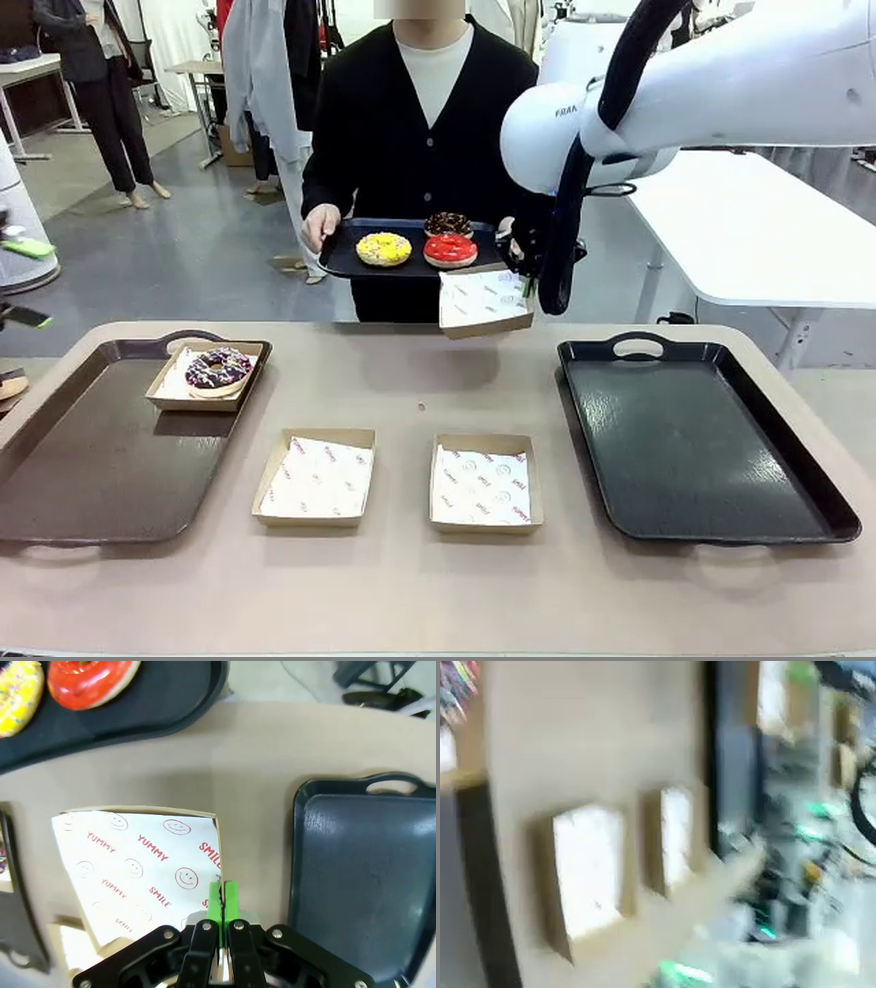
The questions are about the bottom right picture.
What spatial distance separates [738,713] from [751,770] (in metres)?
0.154

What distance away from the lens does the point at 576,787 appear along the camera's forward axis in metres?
0.491

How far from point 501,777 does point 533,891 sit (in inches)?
4.33

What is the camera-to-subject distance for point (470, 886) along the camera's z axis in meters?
0.364

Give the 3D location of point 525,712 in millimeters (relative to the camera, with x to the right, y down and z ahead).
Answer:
(-119, -100, 417)

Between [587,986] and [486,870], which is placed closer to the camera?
[486,870]

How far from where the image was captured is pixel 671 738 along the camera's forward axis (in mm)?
668

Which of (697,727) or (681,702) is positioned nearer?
(681,702)

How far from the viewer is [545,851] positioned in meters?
0.439

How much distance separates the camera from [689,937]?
76.6 cm

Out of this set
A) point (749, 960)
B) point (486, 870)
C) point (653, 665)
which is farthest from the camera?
point (749, 960)

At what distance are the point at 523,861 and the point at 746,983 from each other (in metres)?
0.726

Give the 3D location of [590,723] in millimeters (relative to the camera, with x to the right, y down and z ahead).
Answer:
(-73, -106, 504)

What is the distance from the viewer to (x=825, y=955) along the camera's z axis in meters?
0.958

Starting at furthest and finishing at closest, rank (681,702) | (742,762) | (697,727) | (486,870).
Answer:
(742,762)
(697,727)
(681,702)
(486,870)

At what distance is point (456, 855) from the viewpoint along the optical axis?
1.154 feet

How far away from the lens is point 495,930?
1.223 ft

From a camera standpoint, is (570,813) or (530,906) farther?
(570,813)

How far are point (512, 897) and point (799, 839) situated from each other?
226.8cm

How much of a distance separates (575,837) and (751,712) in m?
0.242

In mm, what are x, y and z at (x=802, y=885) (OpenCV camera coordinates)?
(855, 354, 2779)

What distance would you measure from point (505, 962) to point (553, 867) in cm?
9.7

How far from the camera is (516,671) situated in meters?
0.401
